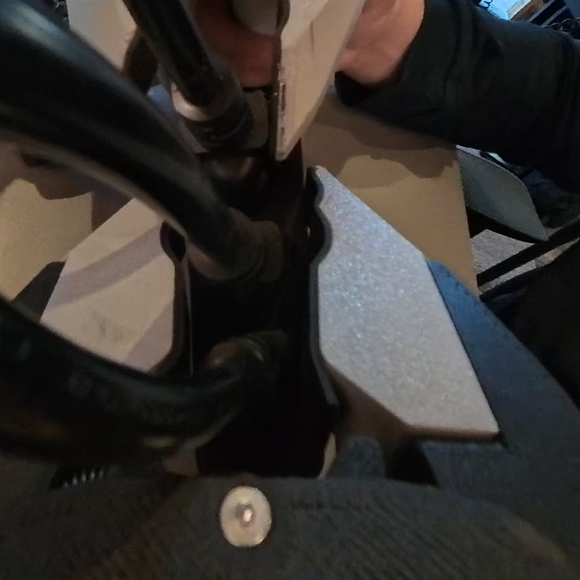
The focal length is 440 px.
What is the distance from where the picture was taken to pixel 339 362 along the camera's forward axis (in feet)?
0.251

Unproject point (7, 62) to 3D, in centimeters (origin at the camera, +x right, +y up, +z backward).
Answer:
(-2.5, 2.1, -3.4)

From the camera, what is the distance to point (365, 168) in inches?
11.02

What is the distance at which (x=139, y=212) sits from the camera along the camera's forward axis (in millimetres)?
104

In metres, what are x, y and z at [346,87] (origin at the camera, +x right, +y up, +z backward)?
(0.039, 0.145, -0.291)

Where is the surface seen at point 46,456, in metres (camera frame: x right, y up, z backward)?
(-0.027, -0.018, -0.050)

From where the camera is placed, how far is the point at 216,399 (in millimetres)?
73

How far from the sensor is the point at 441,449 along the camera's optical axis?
0.068m

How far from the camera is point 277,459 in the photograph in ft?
0.480

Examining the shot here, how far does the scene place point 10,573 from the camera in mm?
49

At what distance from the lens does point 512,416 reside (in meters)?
0.072

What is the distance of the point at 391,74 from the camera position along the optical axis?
273 mm
